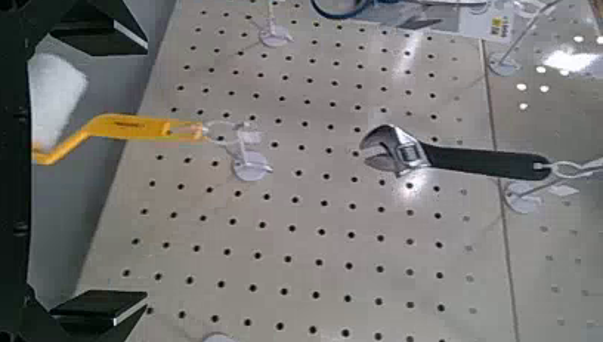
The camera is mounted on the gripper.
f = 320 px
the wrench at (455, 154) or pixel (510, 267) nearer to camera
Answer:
wrench at (455, 154)
